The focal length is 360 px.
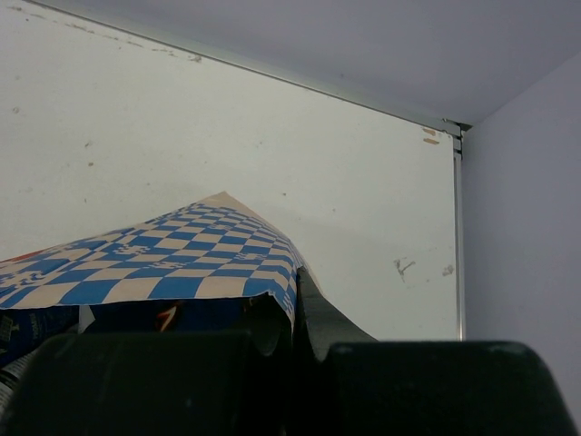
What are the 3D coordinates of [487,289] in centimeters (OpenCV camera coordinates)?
(29.2, 10.0, 54.4)

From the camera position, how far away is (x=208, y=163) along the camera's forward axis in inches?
18.91

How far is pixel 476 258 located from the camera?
22.62 inches

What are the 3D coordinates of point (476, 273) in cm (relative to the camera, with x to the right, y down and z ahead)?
(28.5, 8.0, 56.8)

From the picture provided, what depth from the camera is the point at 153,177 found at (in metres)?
0.453

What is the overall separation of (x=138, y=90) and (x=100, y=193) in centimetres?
15.6

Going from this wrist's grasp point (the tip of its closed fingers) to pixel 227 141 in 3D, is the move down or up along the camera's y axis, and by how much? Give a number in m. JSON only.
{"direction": "up", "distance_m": 0.133}

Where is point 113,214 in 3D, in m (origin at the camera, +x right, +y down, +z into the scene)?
(-0.221, -0.011, 0.426)

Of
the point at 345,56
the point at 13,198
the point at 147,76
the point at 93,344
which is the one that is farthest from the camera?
the point at 345,56

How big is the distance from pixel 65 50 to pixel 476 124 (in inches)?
26.03

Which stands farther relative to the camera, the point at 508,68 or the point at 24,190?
the point at 508,68

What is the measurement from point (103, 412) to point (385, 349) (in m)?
0.026

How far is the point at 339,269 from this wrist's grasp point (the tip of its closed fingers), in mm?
351

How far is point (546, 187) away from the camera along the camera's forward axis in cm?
49.1

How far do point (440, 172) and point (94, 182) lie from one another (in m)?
0.516

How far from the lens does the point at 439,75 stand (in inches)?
21.92

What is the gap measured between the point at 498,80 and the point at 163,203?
0.532 meters

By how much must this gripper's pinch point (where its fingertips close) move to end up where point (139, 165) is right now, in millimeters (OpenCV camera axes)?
(-200, -92, 302)

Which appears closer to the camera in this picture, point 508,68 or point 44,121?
point 44,121

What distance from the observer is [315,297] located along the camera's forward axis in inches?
4.39

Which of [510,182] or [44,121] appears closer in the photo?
[44,121]

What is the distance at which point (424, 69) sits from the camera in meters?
0.549

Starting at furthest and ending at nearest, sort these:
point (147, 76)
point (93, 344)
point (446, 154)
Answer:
point (446, 154)
point (147, 76)
point (93, 344)

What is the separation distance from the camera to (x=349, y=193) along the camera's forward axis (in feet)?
1.746

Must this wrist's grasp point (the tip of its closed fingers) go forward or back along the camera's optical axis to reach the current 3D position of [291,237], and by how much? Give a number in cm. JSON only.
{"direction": "forward", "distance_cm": 33.7}

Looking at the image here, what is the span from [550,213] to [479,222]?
11.6 centimetres

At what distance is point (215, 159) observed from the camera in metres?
0.485
